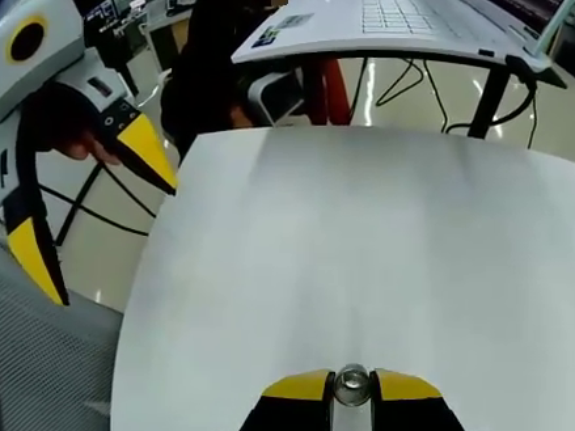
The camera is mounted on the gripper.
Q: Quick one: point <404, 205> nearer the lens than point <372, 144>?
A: yes
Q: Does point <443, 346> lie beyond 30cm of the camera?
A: no
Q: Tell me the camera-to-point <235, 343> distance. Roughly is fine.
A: 20cm, roughly.
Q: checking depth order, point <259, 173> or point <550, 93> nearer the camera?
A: The closer one is point <259, 173>.
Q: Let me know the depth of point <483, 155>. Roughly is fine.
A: Approximately 27cm.
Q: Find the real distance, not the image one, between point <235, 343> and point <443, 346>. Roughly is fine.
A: Around 16cm.
